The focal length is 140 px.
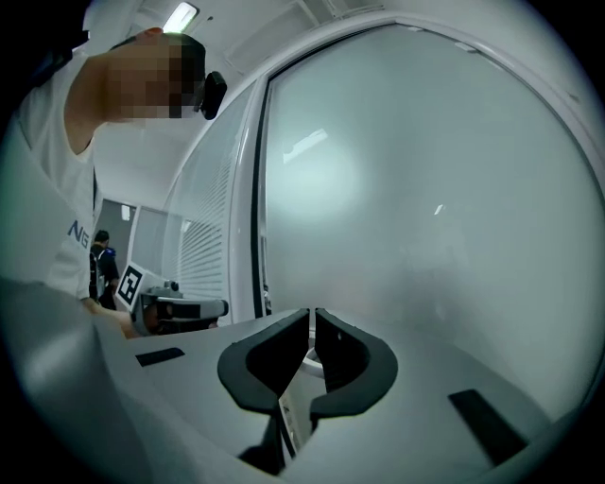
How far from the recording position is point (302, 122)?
1.202 feet

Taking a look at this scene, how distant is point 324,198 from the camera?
289 mm

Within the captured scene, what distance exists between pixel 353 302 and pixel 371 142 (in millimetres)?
315

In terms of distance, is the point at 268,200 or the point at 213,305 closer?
the point at 213,305

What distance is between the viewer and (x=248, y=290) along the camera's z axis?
0.278m

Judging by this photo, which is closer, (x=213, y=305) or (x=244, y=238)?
(x=213, y=305)

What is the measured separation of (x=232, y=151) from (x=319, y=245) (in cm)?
45.8

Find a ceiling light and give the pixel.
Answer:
(181, 15)

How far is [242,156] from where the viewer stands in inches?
14.36

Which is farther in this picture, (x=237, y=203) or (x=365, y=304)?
(x=237, y=203)

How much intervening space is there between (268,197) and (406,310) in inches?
15.54

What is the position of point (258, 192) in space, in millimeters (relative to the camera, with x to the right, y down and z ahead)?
(-125, -126, 369)

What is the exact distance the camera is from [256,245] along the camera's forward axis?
32.8 centimetres

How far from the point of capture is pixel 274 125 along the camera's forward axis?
442 millimetres

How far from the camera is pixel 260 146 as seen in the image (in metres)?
0.414

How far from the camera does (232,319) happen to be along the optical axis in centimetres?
26.2

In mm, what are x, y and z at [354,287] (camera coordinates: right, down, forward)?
(85, 85, 230)

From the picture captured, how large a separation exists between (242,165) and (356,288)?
1.345 feet
